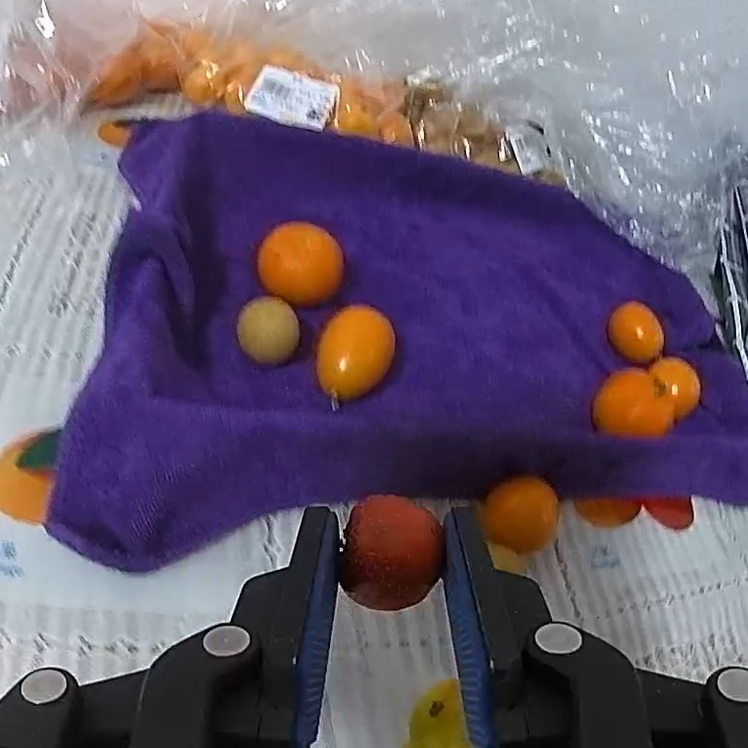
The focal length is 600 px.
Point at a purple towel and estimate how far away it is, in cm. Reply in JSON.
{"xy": [447, 301], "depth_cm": 32.1}
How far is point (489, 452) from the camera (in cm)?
23.0
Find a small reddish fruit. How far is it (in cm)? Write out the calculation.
Position in the image: (394, 550)
Edges: (387, 611), (400, 496)
Size in the image = sqrt((400 - 387)**2 + (611 - 496)**2) = 116 px
Real size ~ 2.3 cm
Distance = focal length * real size / size in the image = 600 * 2.3 / 116 = 11.9 cm
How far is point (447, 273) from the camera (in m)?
0.337
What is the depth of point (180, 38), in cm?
36.8
